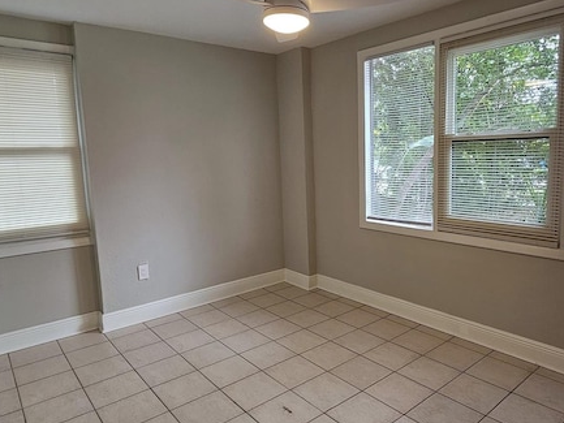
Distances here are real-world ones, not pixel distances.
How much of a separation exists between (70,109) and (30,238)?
102cm

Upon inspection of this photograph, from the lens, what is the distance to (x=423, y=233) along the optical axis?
303 centimetres

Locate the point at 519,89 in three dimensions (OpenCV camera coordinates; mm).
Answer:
(1524, -787, 2356)

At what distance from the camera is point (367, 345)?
113 inches

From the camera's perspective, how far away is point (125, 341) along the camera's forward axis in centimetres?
323

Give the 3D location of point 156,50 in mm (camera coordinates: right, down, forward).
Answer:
(-1033, -1363, 3434)

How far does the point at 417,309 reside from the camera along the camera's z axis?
316cm

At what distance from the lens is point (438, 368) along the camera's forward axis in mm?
2481

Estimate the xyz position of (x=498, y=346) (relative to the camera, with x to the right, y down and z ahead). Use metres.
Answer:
(1.53, 0.95, 2.64)

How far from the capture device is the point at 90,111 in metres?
3.19

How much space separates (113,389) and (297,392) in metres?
1.12

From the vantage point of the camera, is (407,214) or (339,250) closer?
(407,214)

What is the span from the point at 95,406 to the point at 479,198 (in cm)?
274

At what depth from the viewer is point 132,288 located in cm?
354

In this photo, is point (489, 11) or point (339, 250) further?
point (339, 250)

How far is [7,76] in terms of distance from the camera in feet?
9.88

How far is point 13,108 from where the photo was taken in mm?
3055

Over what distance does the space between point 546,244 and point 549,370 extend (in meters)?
0.81

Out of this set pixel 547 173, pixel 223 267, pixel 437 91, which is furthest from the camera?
pixel 223 267

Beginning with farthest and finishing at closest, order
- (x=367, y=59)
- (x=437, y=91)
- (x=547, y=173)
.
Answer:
(x=367, y=59) > (x=437, y=91) > (x=547, y=173)

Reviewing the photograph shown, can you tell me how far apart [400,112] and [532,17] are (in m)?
1.14

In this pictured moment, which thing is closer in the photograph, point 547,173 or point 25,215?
point 547,173

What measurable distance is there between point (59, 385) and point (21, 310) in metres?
0.85
